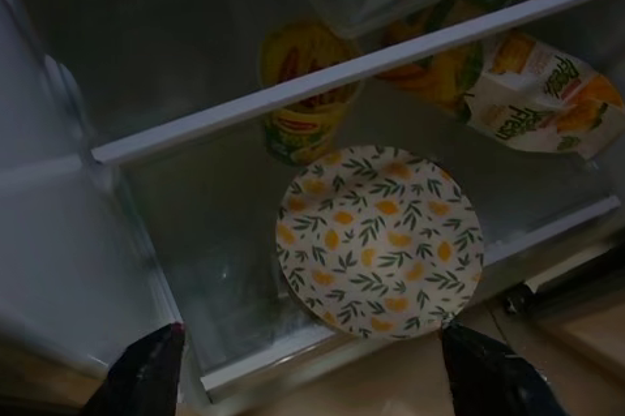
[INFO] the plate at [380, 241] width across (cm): 13.4
